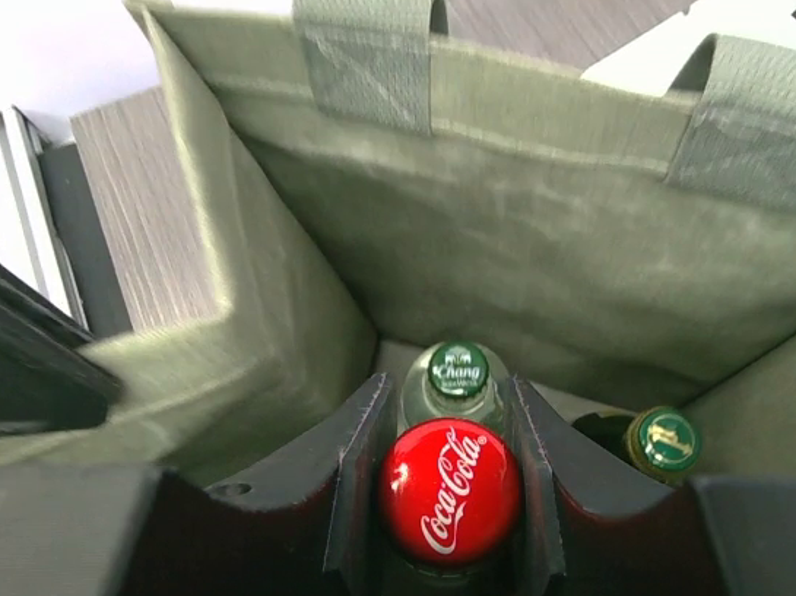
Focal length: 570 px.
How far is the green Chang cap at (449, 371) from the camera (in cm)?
24.7
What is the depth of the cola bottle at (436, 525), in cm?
9.9
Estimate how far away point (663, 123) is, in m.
0.14
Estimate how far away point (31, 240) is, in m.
0.46
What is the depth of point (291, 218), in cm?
22.8
